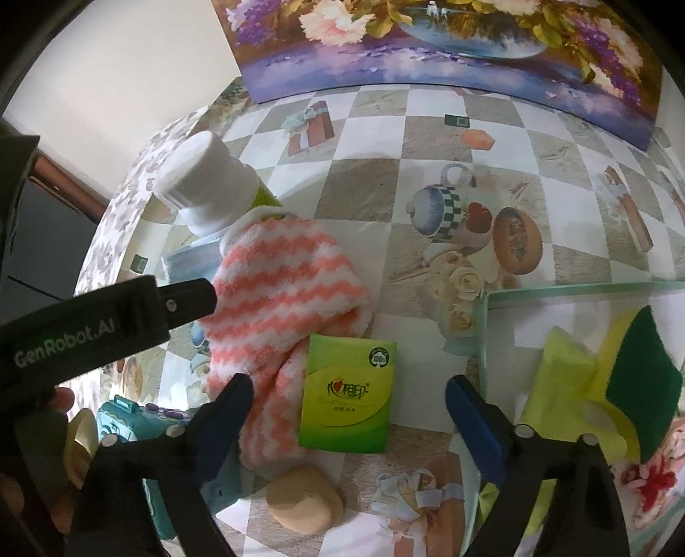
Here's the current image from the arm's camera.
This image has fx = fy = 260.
* **breadth of the green tissue pack at pixel (348, 394):** 4.5 centimeters
* **range the green tissue pack at pixel (348, 394) to the worktop at pixel (428, 202):** 14.1 centimeters
* **greater camera distance (the worktop at pixel (428, 202), the striped sock at pixel (278, 291)):** the worktop
